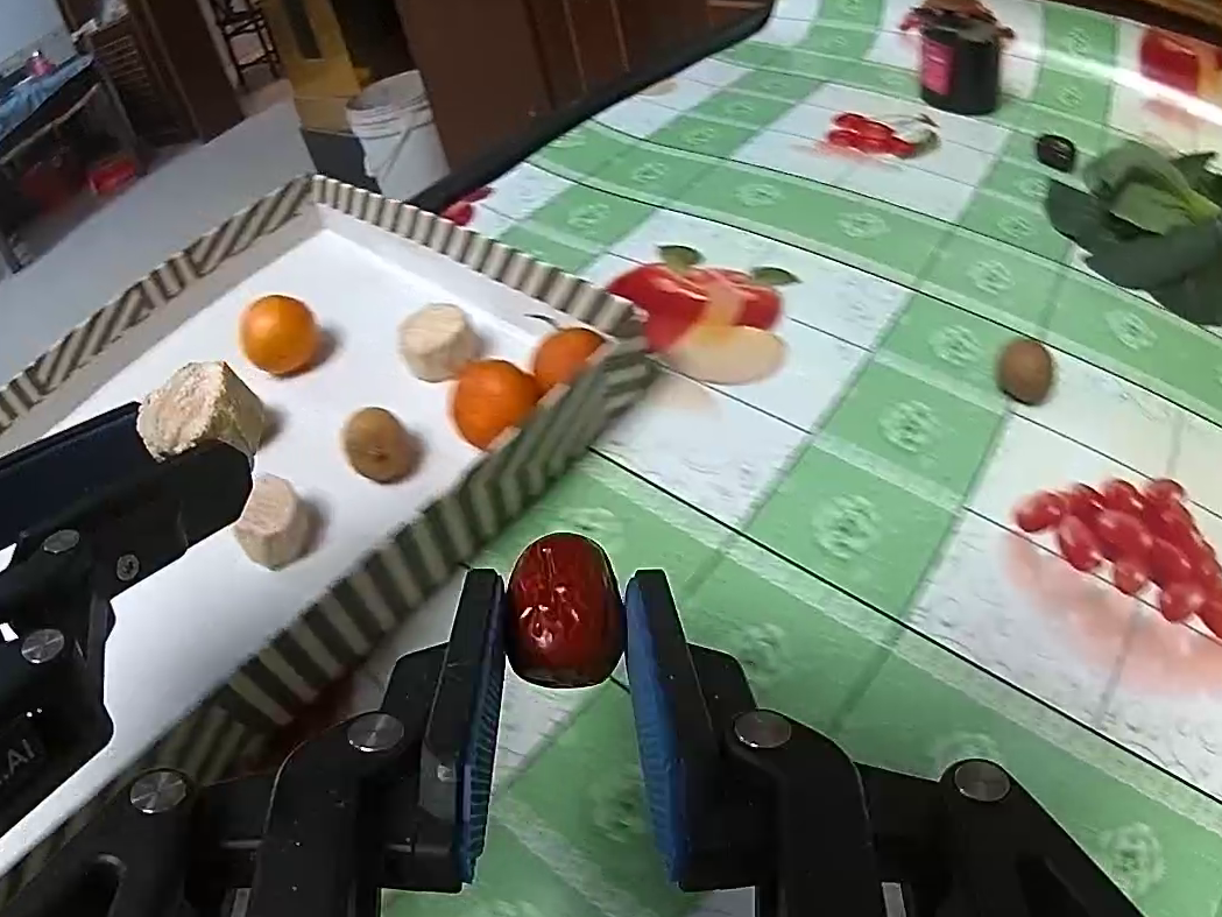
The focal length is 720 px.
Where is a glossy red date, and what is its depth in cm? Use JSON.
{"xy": [560, 625], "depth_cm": 11.5}
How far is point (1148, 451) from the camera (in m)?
0.192
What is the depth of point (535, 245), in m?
0.353
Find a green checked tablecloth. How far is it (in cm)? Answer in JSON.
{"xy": [896, 424], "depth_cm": 23.0}
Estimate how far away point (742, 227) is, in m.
0.329
